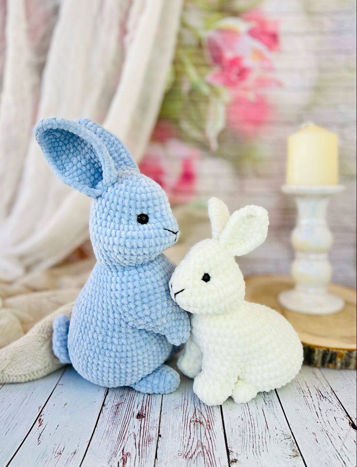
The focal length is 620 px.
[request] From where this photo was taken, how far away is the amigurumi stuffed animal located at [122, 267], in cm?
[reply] 69.4 cm
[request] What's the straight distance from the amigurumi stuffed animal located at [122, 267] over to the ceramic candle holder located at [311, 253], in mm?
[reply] 319 mm
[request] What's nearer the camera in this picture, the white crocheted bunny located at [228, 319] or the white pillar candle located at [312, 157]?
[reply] the white crocheted bunny
